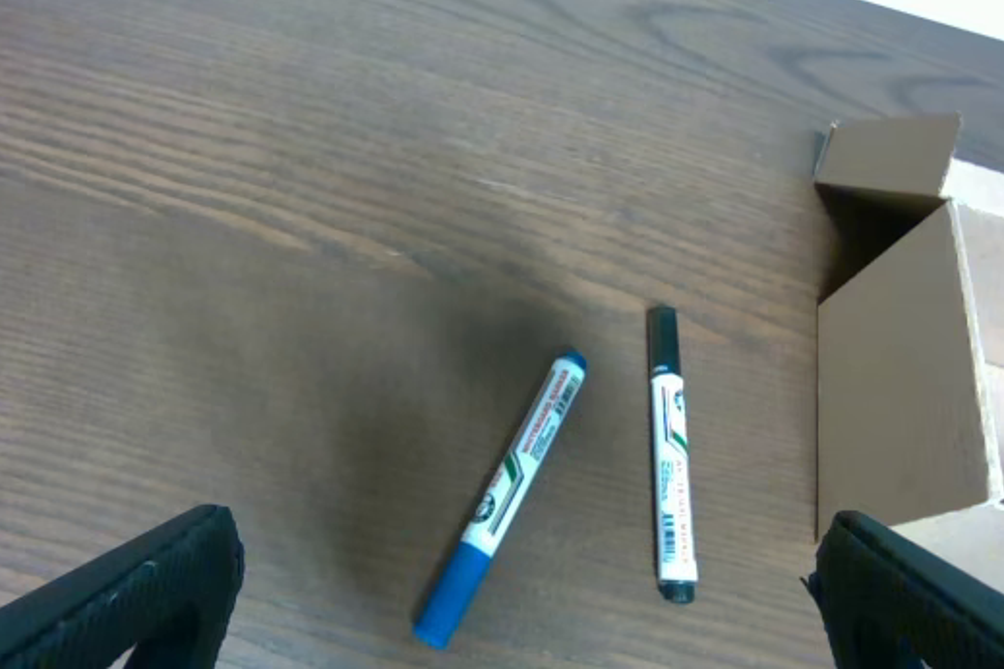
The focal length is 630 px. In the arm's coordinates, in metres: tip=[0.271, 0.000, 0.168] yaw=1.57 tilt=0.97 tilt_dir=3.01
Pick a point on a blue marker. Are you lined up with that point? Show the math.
Blue marker: pixel (467, 569)
Going straight down, the gripper lands at: (436, 614)
Gap right in the picture ≈ 0.011 m
Gap up in the picture ≈ 0.016 m
Picture right, in the arm's axes = (cos(yaw), sin(yaw)) = (cos(1.57), sin(1.57)) = (0.001, 1.000)
Picture up, in the arm's axes = (-sin(yaw), cos(yaw)) = (-1.000, 0.001)
Move = gap right × picture right + gap up × picture up = 0.011 × (0.001, 1.000) + 0.016 × (-1.000, 0.001) = (-0.016, 0.011) m
Goal = tip + move = (0.271, 0.000) + (-0.016, 0.011) = (0.255, 0.011) m
Distance to move = √((-0.016)² + 0.011²) = 0.019 m
Lined up (within 0.02 m)? 0.019 < 0.02, so yes
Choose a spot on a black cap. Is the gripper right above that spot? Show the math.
Black cap: pixel (664, 329)
Going straight down, the gripper lands at: (436, 614)
Gap right in the picture ≈ 0.105 m
Gap up in the picture ≈ 0.133 m
Picture right, in the arm's axes = (cos(yaw), sin(yaw)) = (cos(1.57), sin(1.57)) = (0.001, 1.000)
Picture up, in the arm's axes = (-sin(yaw), cos(yaw)) = (-1.000, 0.001)
Move = gap right × picture right + gap up × picture up = 0.105 × (0.001, 1.000) + 0.133 × (-1.000, 0.001) = (-0.133, 0.105) m
Goal = tip + move = (0.271, 0.000) + (-0.133, 0.105) = (0.138, 0.105) m
Distance to move = √((-0.133)² + 0.105²) = 0.169 m
Lined up (within 0.02 m)? 0.169 ≥ 0.02, so no
